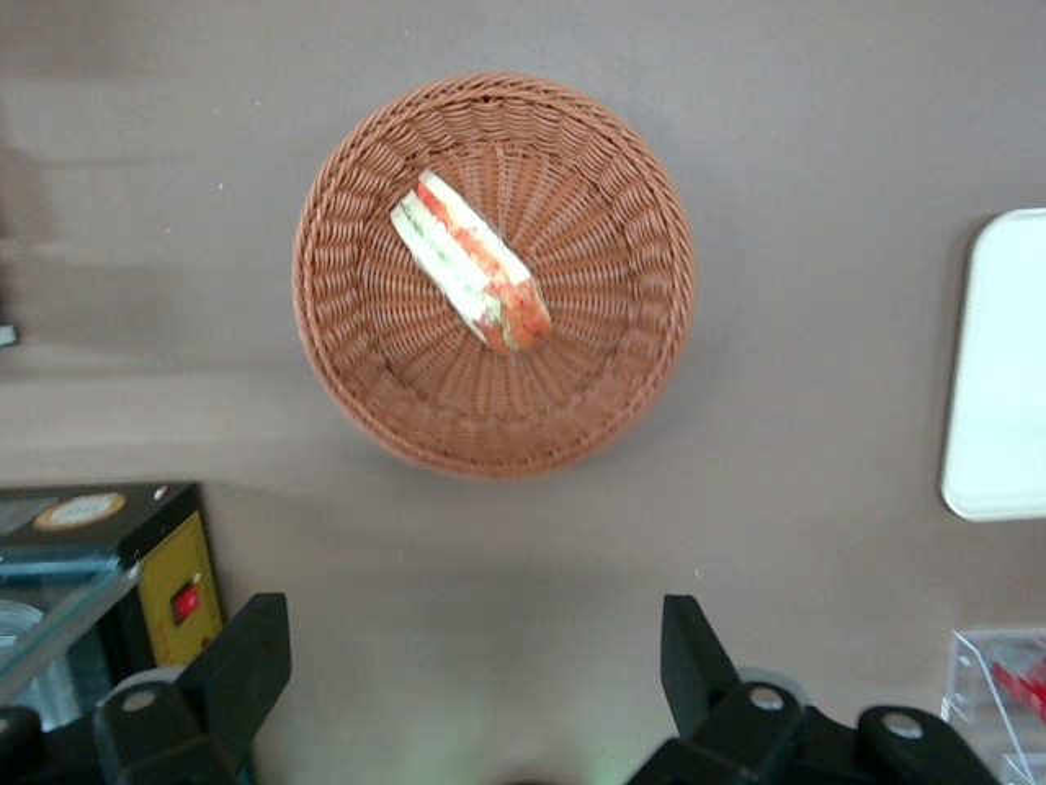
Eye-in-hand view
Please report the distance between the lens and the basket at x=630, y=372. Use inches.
19.6 inches.
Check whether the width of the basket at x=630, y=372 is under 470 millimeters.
Yes.
